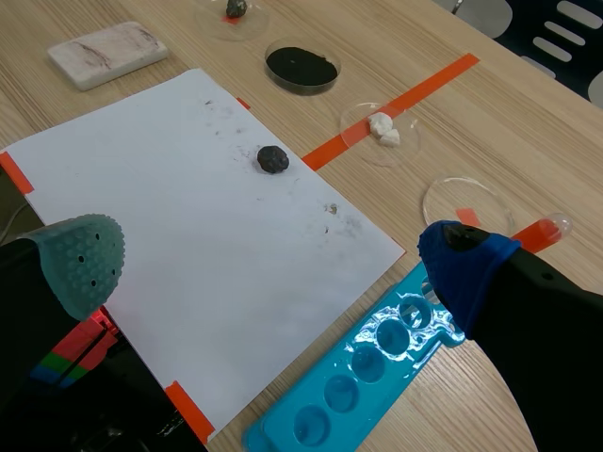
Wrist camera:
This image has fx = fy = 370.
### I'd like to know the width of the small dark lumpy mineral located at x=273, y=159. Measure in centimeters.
2.8 cm

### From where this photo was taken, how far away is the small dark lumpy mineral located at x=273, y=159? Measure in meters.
0.337 m

